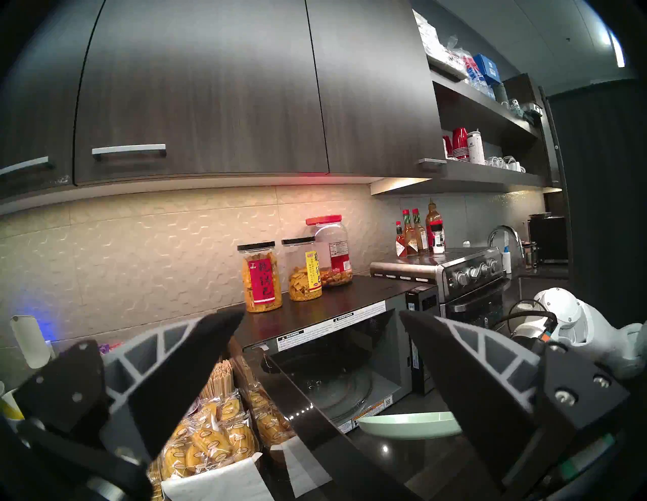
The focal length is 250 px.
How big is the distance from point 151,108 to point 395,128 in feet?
1.83

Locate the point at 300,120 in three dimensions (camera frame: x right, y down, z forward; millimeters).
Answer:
(-44, -265, 490)

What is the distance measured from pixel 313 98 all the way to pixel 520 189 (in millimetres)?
1832

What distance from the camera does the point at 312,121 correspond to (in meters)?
0.50

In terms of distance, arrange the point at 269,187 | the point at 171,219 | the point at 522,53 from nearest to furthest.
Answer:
1. the point at 171,219
2. the point at 269,187
3. the point at 522,53

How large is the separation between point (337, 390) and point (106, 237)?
75.2cm

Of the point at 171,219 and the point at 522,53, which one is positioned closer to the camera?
the point at 171,219

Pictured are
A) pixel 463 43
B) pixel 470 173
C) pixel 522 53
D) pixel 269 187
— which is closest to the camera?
pixel 269 187

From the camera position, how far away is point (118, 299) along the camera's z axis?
23.29 inches

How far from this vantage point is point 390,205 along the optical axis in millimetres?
1102

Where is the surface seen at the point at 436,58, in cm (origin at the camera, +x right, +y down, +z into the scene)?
(41.2, -68.8, 77.6)

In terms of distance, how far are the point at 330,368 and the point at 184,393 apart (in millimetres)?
759

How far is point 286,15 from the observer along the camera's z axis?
468 mm

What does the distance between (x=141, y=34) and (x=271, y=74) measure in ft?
0.84

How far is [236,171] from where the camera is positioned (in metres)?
0.42

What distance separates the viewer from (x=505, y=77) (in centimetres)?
201.1

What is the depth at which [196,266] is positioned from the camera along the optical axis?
0.70 m

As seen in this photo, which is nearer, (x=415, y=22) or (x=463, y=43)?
(x=415, y=22)

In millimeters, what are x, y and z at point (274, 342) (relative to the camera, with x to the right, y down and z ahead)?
(-88, 173, 446)

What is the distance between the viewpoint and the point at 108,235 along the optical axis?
58.0 cm

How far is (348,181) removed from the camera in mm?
852

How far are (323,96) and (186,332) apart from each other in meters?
0.57

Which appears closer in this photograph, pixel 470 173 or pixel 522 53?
pixel 470 173
